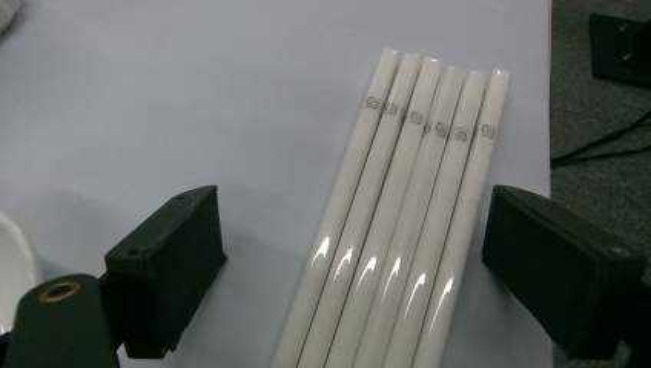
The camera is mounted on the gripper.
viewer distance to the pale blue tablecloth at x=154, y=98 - 5.1 in
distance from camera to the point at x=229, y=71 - 5.4 in
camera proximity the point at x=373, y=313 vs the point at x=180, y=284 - the point at x=180, y=284
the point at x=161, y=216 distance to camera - 2.8 in
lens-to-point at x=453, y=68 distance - 5.0 in
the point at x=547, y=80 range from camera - 5.3 in
